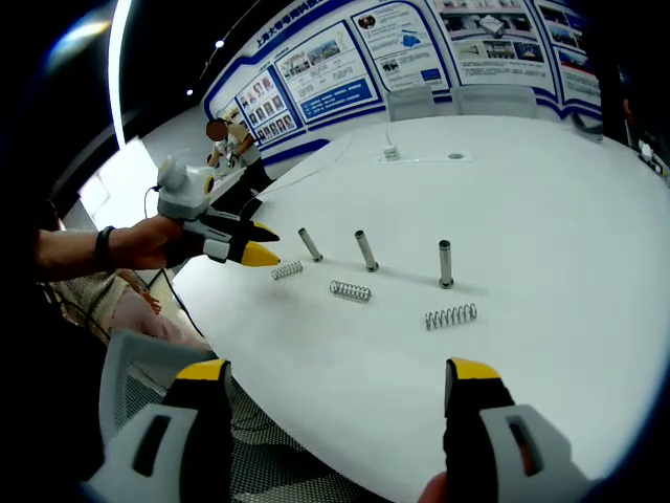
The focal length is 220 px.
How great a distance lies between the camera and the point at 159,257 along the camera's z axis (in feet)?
0.714

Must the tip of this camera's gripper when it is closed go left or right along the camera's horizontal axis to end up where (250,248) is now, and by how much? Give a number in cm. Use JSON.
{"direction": "left", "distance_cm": 11.6}

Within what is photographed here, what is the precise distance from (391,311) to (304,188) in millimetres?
510

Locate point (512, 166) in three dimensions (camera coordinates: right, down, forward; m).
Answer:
(0.368, -0.198, 0.330)

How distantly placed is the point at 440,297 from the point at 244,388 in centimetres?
25.0

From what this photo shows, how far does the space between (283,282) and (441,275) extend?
23.0cm

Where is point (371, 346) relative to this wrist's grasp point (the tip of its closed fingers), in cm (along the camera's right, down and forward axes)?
(2.8, 2.5, 8.2)

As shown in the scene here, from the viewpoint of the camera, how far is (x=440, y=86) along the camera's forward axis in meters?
1.398

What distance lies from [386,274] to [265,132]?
12.085ft

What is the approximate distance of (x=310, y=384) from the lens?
0.651 feet

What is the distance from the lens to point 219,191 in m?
1.796

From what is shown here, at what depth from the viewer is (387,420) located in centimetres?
14.6

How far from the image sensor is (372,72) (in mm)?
1618

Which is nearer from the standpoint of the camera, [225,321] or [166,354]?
[166,354]

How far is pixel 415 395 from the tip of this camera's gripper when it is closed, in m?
0.087

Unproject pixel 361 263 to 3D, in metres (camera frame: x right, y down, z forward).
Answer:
(0.031, 0.006, 0.301)

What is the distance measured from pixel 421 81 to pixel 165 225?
227.2cm

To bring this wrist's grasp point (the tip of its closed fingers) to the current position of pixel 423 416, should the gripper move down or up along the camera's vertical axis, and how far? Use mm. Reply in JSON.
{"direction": "down", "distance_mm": 67}

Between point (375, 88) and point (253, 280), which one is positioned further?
point (375, 88)

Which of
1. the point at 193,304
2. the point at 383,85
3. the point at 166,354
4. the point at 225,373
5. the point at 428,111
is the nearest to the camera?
the point at 225,373

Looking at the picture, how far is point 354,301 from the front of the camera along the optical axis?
258 millimetres

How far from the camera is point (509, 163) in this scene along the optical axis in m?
0.339

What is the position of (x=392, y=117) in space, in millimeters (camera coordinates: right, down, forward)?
(487, -1300, 1689)

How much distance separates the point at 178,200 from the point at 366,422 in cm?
30.4

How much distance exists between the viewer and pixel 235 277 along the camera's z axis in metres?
0.414

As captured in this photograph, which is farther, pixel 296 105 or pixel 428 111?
pixel 296 105

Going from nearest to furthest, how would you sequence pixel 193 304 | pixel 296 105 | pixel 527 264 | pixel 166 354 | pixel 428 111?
pixel 527 264, pixel 166 354, pixel 193 304, pixel 428 111, pixel 296 105
